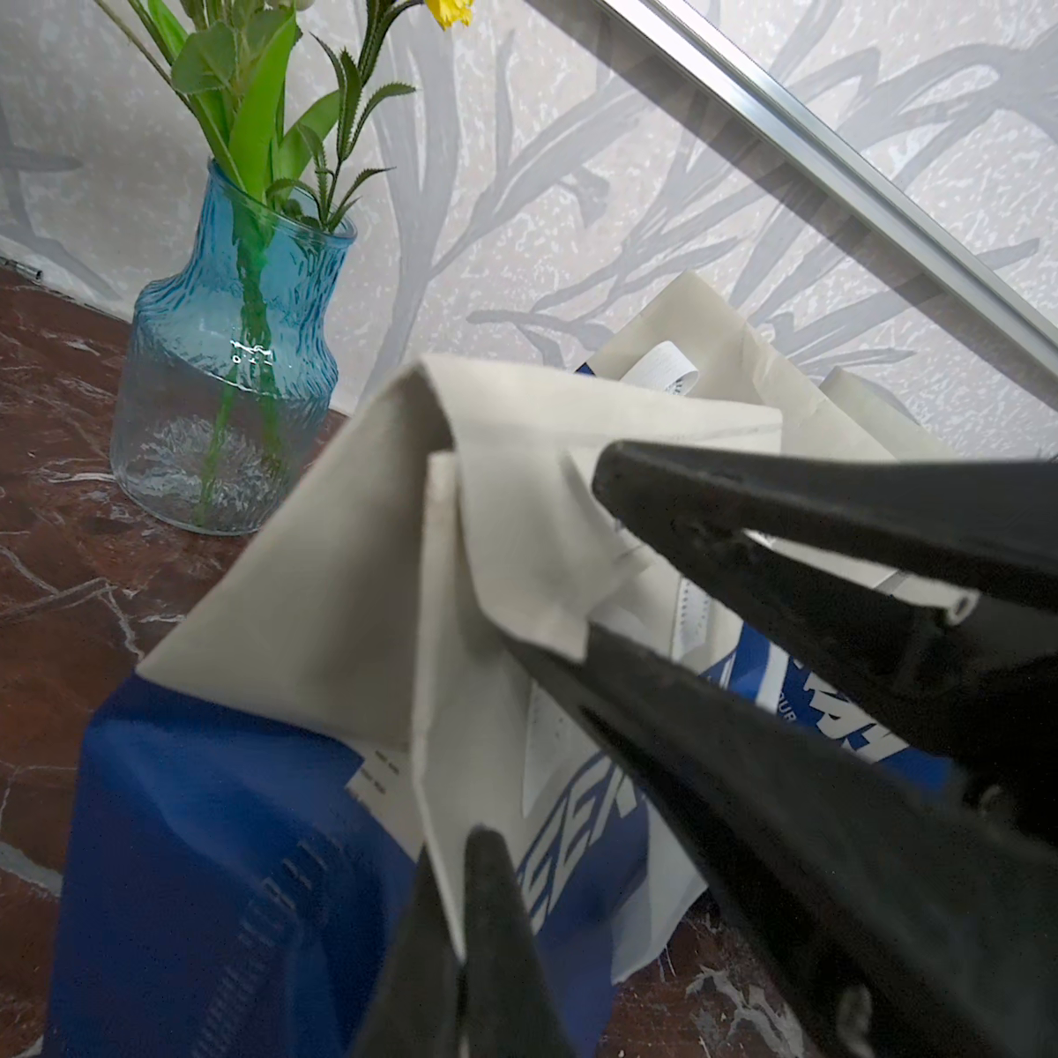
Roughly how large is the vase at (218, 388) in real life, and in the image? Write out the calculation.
True size ≈ 19.0 cm
Edges: (163, 519), (290, 219)
Apparent size = sqrt((290 - 163)^2 + (519 - 219)^2) = 326 px
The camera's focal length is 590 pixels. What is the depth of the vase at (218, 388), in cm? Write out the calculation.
Depth = focal length * true size / apparent size = 590 * 19.0 / 326 = 34.4 cm
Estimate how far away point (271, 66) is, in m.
0.272
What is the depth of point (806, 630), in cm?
10.0
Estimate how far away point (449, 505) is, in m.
0.077
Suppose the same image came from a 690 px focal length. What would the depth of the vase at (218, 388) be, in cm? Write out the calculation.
Depth = focal length * true size / apparent size = 690 * 19.0 / 326 = 40.2 cm
